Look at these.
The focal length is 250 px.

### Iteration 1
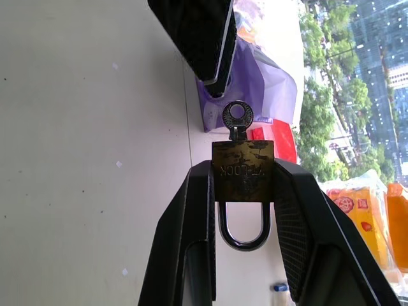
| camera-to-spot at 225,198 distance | 95 mm. |
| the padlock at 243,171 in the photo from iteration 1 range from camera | 95 mm. |

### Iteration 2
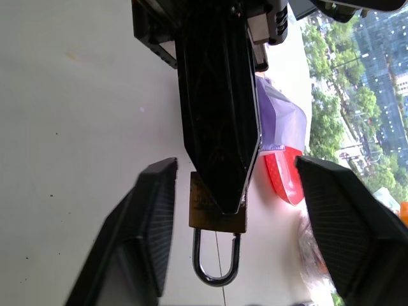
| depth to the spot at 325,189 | 78 mm. |
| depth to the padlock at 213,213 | 107 mm. |
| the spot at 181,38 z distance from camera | 98 mm. |
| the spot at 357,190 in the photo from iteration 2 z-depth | 70 mm. |
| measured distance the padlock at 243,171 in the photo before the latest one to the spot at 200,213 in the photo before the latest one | 34 mm. |
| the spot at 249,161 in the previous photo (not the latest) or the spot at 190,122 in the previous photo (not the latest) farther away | The spot at 190,122 in the previous photo (not the latest). |
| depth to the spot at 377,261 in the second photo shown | 60 mm. |
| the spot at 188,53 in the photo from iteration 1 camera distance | 104 mm. |
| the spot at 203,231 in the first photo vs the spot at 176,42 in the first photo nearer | The spot at 203,231 in the first photo. |
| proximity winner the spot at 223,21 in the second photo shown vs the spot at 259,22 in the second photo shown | The spot at 223,21 in the second photo shown. |
